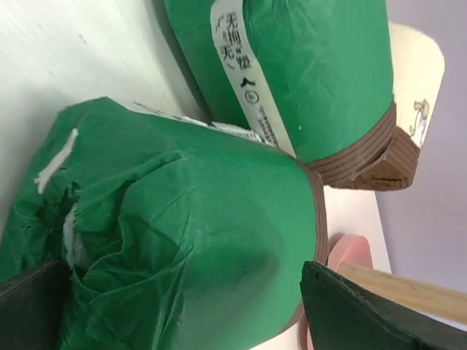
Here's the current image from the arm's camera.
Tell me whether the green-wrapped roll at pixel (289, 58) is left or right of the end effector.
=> right
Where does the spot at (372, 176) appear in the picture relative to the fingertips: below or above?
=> above
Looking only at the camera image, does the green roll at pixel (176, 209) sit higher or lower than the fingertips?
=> higher
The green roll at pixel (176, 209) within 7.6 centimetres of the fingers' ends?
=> yes
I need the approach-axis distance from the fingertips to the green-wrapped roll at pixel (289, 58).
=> 3.8 inches
